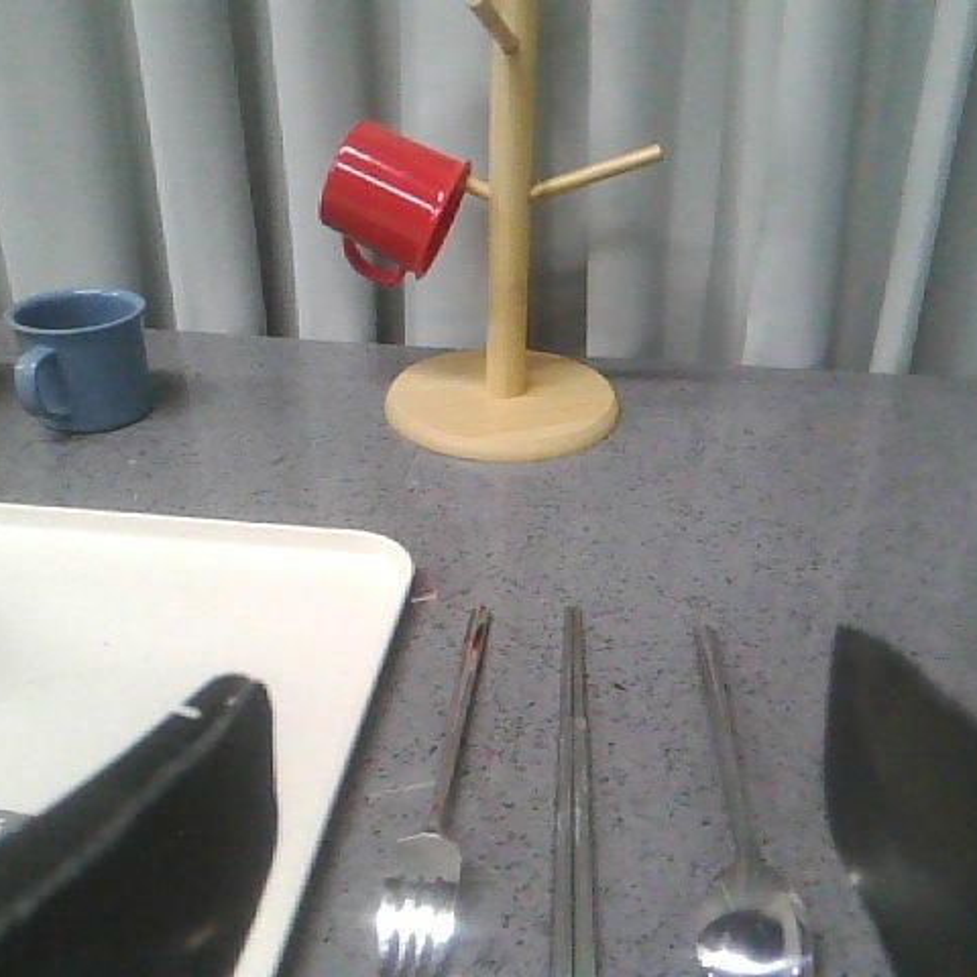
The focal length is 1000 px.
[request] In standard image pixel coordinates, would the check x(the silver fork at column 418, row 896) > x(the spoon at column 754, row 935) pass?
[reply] No.
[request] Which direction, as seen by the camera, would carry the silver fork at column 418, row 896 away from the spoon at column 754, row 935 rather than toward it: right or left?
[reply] Left.
